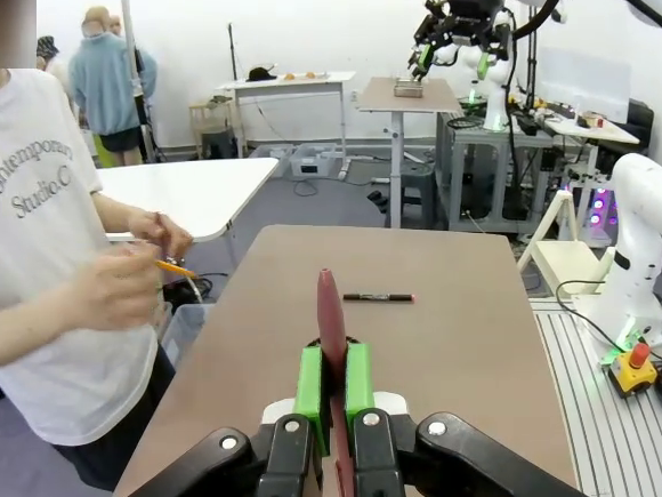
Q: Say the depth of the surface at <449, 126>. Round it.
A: 2.4 meters
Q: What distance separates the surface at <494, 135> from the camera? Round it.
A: 2.3 meters
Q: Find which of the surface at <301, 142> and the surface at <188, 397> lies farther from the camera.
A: the surface at <301, 142>
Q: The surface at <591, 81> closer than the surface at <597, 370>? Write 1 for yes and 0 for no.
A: 0
